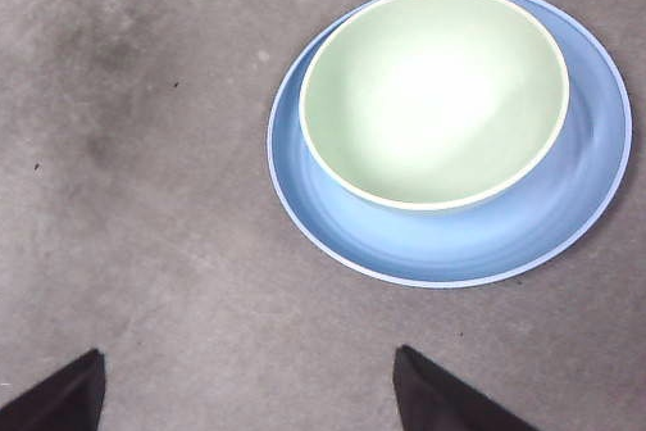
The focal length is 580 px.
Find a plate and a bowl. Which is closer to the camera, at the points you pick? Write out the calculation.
Plate: pixel (444, 249), depth: about 33.3 cm
Bowl: pixel (433, 95), depth: about 37.6 cm
Comparison: 33.3 < 37.6
Closer to the camera: plate
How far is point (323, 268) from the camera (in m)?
0.351
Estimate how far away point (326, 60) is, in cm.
34.7
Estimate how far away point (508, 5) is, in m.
0.315
